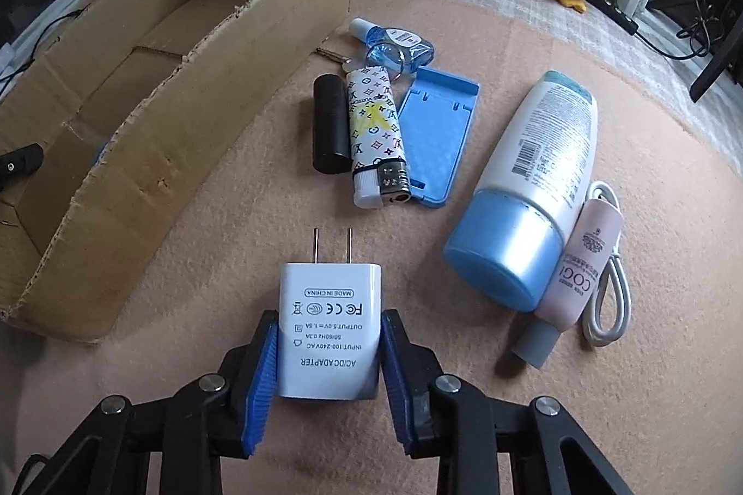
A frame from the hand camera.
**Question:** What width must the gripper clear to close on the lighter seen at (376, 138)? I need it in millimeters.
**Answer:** About 22 millimeters across.

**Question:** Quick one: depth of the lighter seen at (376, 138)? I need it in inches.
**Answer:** About 5.5 inches.

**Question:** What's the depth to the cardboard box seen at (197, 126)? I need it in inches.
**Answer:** I'd say 5.0 inches.

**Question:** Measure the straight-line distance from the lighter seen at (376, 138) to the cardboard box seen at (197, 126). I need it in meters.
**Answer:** Somewhere around 0.076 meters.

